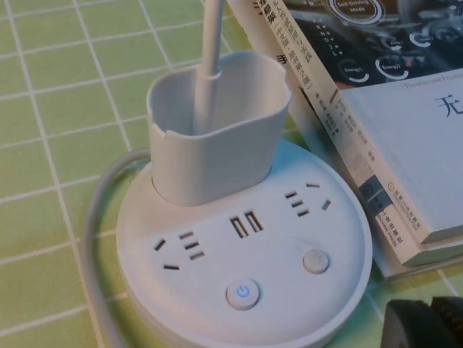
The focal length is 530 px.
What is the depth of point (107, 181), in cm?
32.5
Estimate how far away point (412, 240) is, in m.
0.28
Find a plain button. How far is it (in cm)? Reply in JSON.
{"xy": [314, 260], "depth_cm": 27.2}
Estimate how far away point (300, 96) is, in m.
0.38
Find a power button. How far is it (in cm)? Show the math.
Position in the image: (243, 293)
Edges: (229, 301), (258, 286)
Apparent size = √((258 − 229)² + (301 − 286)²) = 33 px
Physical size ≈ 1.6 cm
Depth = focal length × physical size ÷ apparent size = 530 × 1.6 ÷ 33 = 25.7 cm
